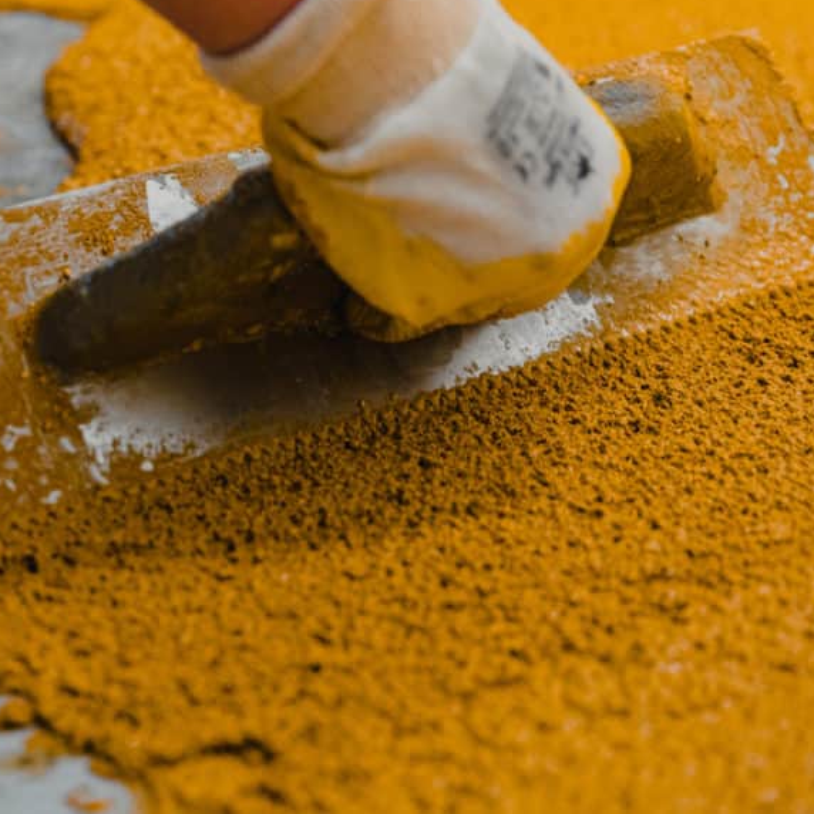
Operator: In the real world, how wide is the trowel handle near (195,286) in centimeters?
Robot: 3.6 centimetres
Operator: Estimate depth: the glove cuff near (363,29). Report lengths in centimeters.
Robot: 40.7 centimetres
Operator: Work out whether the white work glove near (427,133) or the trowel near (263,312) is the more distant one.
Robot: the trowel
